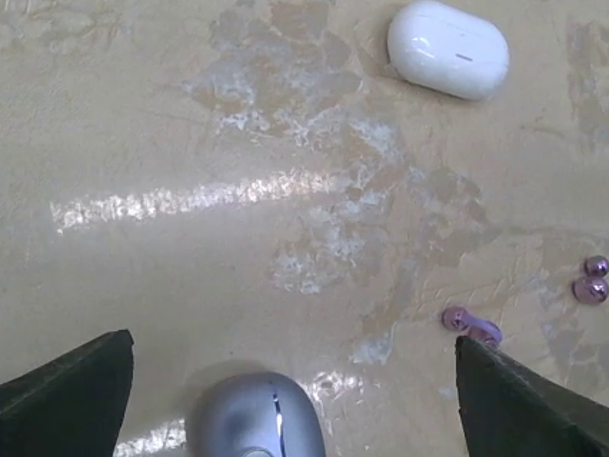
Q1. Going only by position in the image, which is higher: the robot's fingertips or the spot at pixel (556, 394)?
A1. The robot's fingertips are higher in the image.

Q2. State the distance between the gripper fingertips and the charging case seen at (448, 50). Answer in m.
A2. The charging case is 0.178 m away.

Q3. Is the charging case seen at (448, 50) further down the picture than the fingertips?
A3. No.

